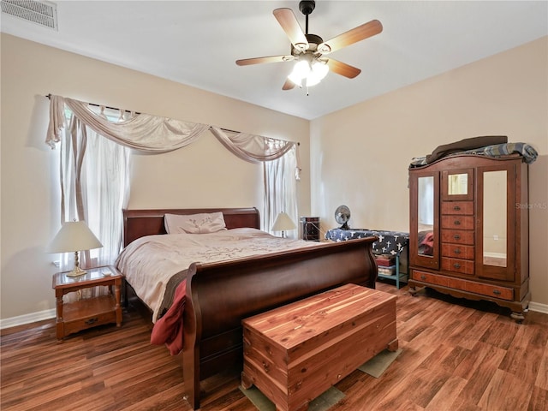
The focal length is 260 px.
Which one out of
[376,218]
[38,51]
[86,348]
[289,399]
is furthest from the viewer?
[376,218]

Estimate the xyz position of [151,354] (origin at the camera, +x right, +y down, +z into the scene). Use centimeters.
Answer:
(-96, 117, 203)

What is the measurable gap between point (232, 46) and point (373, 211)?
3.10m

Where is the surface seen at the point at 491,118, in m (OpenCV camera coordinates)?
(2.54, -1.02, 3.03)

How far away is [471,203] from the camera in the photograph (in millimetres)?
2732

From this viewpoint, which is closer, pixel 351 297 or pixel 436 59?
pixel 351 297

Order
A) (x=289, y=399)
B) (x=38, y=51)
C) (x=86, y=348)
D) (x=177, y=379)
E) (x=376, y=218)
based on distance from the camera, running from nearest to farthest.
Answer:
(x=289, y=399) → (x=177, y=379) → (x=86, y=348) → (x=38, y=51) → (x=376, y=218)

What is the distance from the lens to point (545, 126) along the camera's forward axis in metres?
2.68

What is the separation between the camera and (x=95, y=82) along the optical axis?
297 centimetres

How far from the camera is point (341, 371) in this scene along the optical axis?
1581mm

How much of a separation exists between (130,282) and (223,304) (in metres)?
1.40

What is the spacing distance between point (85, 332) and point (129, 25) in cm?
291

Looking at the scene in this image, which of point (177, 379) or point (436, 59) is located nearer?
point (177, 379)

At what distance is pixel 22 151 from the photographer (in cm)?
257

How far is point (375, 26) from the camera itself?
1.83 m

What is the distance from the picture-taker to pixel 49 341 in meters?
2.23

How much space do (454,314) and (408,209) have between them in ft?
5.08

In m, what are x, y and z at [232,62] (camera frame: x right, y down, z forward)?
(-0.50, -1.72, 3.09)

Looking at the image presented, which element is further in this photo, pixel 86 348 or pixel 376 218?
pixel 376 218

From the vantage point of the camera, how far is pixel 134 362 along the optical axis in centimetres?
193

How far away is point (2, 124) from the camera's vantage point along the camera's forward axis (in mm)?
2490

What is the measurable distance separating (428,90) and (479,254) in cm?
226

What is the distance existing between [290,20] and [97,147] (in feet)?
8.16
